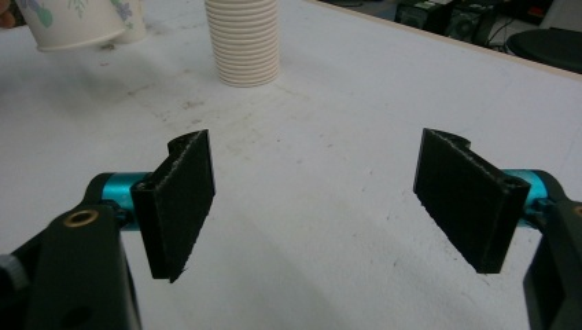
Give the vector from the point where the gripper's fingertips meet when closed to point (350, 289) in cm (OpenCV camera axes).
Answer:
(2.5, 6.3, 5.4)

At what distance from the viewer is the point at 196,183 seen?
0.098m

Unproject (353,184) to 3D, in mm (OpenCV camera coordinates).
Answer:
(46, 15, 221)

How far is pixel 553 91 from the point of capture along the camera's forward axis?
311 millimetres

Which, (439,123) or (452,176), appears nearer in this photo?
(452,176)

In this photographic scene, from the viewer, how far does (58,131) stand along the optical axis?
0.897 feet

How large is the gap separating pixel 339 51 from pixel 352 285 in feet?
1.013

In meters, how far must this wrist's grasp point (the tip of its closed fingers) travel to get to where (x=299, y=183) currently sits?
0.111

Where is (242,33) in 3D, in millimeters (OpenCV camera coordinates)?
(-47, -127, 288)

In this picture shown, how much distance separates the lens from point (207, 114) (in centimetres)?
28.8

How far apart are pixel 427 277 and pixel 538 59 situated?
0.997 meters

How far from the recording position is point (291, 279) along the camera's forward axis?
17.0cm

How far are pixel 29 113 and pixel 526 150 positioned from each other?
46.1cm

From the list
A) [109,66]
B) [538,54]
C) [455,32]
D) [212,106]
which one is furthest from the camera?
[455,32]

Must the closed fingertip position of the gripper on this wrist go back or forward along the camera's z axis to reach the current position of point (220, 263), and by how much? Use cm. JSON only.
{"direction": "forward", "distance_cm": 6.6}

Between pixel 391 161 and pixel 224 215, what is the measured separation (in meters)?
0.136

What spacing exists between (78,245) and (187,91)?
0.943 ft

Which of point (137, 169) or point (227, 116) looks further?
point (227, 116)

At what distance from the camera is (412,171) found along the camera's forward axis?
0.231m

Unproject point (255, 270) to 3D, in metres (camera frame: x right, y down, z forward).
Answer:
(-0.020, 0.062, 0.175)

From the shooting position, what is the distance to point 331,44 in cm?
40.2

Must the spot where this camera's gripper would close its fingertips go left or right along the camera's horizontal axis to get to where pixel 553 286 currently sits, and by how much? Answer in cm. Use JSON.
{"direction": "right", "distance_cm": 4.6}

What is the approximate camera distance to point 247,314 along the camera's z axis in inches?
6.20

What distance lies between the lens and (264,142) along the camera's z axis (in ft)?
0.846

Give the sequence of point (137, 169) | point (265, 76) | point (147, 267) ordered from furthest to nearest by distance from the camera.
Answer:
point (265, 76), point (137, 169), point (147, 267)

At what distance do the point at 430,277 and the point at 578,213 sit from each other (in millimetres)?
117

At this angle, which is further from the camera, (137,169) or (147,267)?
(137,169)
